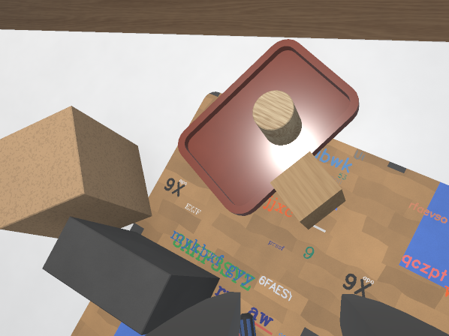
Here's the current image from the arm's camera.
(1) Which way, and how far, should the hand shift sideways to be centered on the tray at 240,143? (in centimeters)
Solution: It's 4 centimeters left.
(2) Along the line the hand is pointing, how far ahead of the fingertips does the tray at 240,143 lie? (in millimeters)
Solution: Roughly 252 millimeters ahead of the tips.
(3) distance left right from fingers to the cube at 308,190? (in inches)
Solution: I'd say 1 inch right.
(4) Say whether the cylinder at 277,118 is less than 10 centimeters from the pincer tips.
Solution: nope
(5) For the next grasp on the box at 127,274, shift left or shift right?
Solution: Pretty sure it's left.
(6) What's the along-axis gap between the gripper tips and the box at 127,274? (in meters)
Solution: 0.13 meters more.
